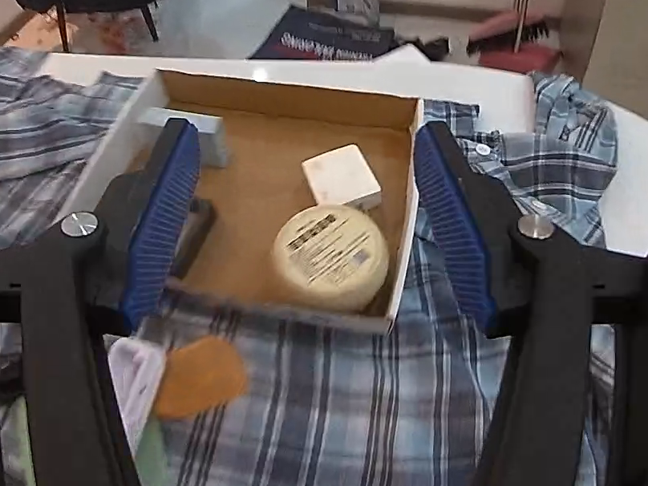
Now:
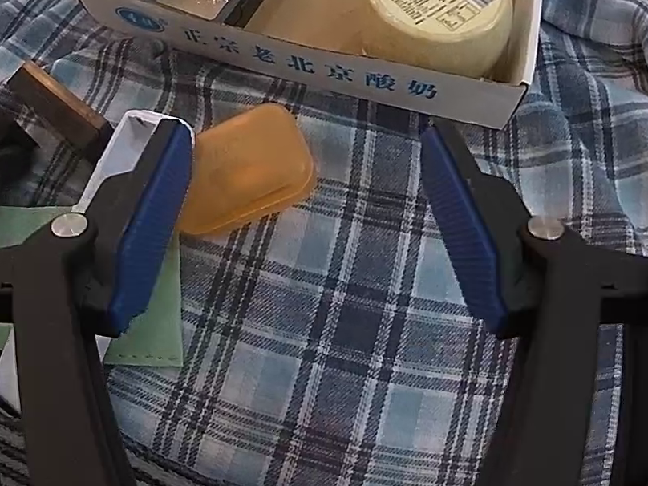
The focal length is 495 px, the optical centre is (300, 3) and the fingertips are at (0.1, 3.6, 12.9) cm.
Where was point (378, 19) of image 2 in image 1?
[283, 279]
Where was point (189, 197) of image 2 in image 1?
[165, 392]
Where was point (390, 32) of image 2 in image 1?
[290, 288]
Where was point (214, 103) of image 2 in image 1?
[176, 327]
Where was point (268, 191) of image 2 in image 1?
[219, 387]
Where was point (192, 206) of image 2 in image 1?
[167, 397]
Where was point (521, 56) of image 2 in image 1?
[393, 295]
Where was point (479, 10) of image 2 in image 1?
[357, 268]
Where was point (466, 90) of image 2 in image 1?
[350, 320]
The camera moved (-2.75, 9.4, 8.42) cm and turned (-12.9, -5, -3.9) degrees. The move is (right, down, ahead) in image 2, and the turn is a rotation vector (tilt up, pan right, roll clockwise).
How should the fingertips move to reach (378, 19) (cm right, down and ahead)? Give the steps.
Match in image 1: (283, 279)
Lens distortion: too large to triangulate
Depth by eye ≈ 20.6 cm
Right of the camera = (x - centre x) · depth / focal length = (378 - 300) · 20.6 / 495 = 3.2 cm
Down from the camera = (y - centre y) · depth / focal length = (19 - 3) · 20.6 / 495 = 0.7 cm
From the fingertips = (right, down, depth) - fingertips = (3.2, 0.7, 20.6) - (0.1, 3.6, 12.9) = (3.1, -2.9, 7.7) cm
Is that point where the fingertips would close? no
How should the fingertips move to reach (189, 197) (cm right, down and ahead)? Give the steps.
Match in image 1: (165, 392)
Lens distortion: too large to triangulate
Depth by eye ≈ 17.7 cm
Right of the camera ≈ -4.3 cm
Down from the camera ≈ 7.5 cm
From the fingertips = (right, down, depth) - fingertips = (-4.3, 7.5, 17.7) - (0.1, 3.6, 12.9) = (-4.4, 3.9, 4.8) cm
Is that point where the fingertips would close? no
